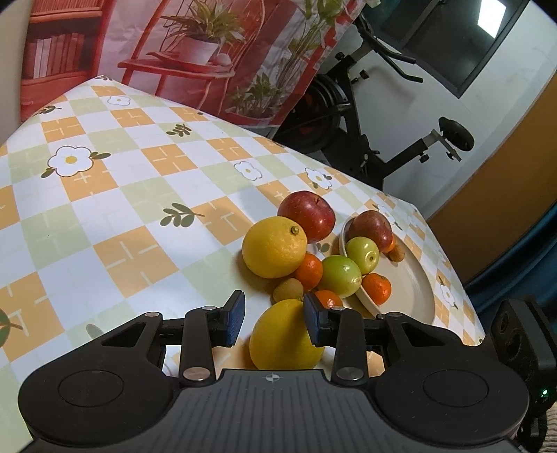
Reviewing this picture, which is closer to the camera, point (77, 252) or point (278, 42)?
point (77, 252)

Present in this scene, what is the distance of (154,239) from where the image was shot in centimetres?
21.5

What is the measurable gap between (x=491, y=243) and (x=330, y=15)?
1155 mm

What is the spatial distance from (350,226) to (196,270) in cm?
21.9

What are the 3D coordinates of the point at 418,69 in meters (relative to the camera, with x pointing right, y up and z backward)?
(0.847, 0.963, -1.107)

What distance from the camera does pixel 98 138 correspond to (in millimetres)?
250

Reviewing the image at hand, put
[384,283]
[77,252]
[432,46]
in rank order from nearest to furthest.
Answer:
[77,252] < [384,283] < [432,46]

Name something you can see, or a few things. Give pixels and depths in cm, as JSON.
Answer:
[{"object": "cream oval plate", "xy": [411, 282], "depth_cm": 38.0}, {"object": "red apple", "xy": [308, 216], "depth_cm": 26.5}, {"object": "round yellow citrus fruit", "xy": [275, 246], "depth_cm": 21.2}, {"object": "large yellow lemon", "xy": [284, 338], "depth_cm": 14.9}, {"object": "black exercise bike", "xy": [350, 110], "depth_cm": 121.0}]

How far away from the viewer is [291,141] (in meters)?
1.449

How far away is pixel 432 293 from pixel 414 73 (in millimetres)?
1415

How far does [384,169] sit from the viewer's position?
1.208 meters

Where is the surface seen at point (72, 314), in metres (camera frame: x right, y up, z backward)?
(-0.142, -0.055, -0.137)

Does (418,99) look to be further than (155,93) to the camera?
Yes

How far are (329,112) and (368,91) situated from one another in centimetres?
38.6

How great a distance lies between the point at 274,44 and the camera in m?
0.814

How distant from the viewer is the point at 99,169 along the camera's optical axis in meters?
0.225

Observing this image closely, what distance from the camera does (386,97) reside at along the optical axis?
4.237ft

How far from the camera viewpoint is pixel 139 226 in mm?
214
